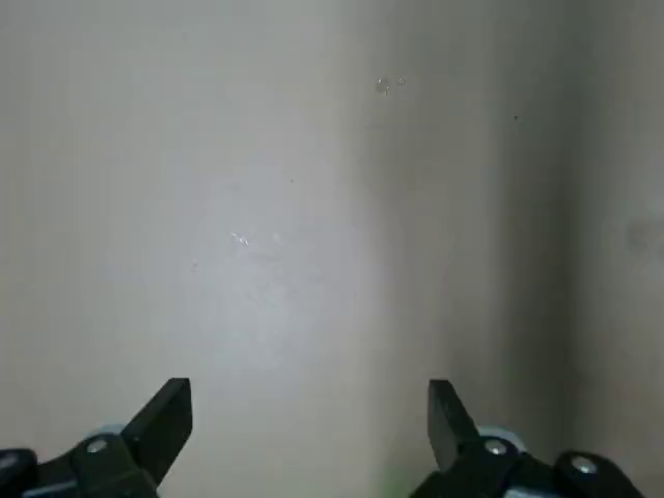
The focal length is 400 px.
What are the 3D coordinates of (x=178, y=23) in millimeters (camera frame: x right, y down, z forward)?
(-191, -285, 491)

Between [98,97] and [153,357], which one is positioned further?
[153,357]

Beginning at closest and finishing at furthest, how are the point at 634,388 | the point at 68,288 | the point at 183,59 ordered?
1. the point at 183,59
2. the point at 68,288
3. the point at 634,388

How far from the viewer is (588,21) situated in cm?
49.3

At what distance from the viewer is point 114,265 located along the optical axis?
0.554m

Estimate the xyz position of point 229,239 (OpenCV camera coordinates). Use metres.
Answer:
(-0.141, -0.021, 0.547)

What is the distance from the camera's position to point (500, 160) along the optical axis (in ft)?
1.729

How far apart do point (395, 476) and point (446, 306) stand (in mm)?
287

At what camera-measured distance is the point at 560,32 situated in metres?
0.496

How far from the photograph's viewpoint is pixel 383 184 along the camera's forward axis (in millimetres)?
533

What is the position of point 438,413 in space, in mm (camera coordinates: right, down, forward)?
(32, 49, 123)

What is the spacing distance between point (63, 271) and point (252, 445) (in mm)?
373

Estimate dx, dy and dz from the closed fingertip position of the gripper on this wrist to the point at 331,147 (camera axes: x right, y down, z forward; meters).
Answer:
(0.005, -0.189, 0.367)

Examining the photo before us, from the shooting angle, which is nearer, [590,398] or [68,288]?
[68,288]

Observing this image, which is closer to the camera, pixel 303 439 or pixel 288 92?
pixel 288 92

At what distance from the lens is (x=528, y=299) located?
568mm

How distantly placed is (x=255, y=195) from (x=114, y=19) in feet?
0.891

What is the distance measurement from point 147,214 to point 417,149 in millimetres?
369

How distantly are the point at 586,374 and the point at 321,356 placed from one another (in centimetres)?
39.5

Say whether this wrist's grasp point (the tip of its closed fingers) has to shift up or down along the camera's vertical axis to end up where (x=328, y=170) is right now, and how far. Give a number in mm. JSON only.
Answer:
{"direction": "up", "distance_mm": 161}

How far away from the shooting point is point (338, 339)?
57.8 cm

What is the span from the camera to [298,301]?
1.856 feet

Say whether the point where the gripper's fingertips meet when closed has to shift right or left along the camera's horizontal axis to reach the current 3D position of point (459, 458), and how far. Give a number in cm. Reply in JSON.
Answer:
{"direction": "right", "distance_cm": 3.9}

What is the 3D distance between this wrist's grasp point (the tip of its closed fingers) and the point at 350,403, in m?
0.475

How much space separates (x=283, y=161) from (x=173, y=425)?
1.434 feet

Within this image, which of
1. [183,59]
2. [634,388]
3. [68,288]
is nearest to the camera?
[183,59]

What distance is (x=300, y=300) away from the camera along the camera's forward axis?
22.26 inches
